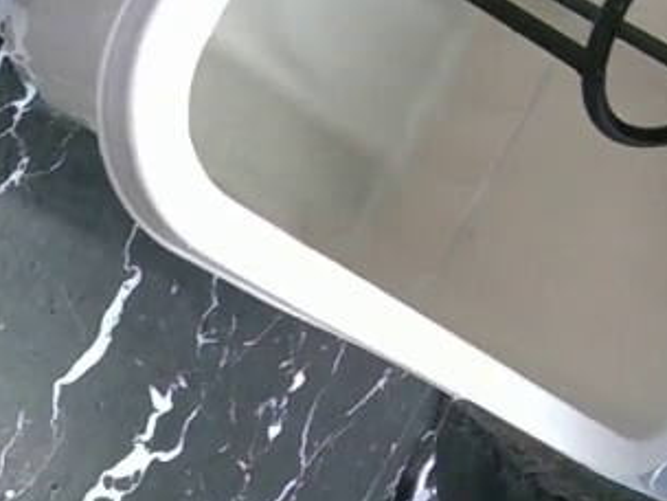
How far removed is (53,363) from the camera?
319mm

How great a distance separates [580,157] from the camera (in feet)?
1.134

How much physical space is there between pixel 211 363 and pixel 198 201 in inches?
7.81

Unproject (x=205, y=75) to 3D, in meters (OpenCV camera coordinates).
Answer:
(-0.045, -0.060, 0.325)

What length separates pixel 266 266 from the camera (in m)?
0.182

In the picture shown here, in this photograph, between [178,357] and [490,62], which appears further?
[490,62]

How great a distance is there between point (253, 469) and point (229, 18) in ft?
0.588

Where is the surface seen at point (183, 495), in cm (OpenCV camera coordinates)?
(-6.0, 9.7, 36.8)

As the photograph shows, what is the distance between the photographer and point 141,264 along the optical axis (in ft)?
1.086

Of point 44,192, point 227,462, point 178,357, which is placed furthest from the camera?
point 227,462

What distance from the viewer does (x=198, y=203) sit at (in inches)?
6.68

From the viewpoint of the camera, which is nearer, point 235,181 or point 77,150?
point 77,150

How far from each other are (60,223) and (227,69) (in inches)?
3.09

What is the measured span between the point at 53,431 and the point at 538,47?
0.763 ft

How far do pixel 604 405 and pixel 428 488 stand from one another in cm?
16.8

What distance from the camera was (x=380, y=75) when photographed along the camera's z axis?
0.371m

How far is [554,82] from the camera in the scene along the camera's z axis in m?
0.368

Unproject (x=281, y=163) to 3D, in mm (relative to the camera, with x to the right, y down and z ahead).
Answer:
(-20, -32, 353)

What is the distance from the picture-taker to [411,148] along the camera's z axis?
38.8cm

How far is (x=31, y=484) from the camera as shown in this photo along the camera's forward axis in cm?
32.6

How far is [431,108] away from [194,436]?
16.0 centimetres

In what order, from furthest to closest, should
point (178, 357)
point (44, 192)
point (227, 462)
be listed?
point (227, 462)
point (178, 357)
point (44, 192)
